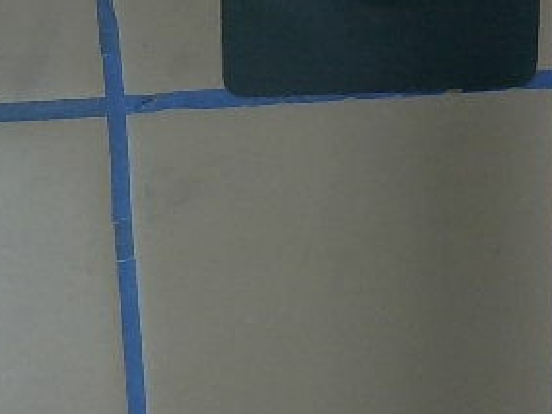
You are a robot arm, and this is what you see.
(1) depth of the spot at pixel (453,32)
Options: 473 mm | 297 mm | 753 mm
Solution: 473 mm
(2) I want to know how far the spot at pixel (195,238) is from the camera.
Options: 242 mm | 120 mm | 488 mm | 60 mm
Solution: 488 mm
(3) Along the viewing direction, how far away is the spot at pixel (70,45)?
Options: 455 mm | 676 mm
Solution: 455 mm
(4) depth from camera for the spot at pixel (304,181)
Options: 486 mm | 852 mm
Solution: 486 mm
